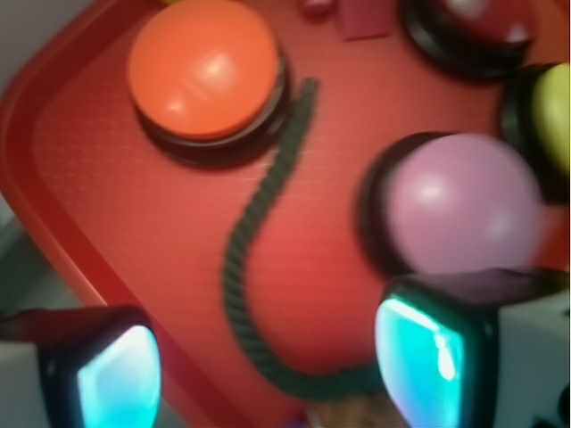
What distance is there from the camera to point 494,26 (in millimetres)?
132

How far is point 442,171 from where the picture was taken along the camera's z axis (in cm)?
12.7

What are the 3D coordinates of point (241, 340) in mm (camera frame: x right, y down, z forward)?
(-15, 62, 149)

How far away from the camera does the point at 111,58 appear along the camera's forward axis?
16.5cm

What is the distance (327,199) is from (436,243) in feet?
0.185

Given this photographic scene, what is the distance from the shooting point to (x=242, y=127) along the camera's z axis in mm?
135

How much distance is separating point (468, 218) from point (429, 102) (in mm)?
74

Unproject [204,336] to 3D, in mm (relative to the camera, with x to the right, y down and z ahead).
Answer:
(-35, 62, 152)

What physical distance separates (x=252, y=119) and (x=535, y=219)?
138 mm

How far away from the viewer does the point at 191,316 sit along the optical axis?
153 millimetres

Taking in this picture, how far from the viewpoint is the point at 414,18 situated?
0.491ft

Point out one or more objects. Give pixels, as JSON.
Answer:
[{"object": "rope", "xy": [242, 277]}]

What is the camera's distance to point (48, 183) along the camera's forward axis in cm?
15.9

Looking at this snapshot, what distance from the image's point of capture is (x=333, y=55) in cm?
16.1

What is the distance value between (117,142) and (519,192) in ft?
0.672
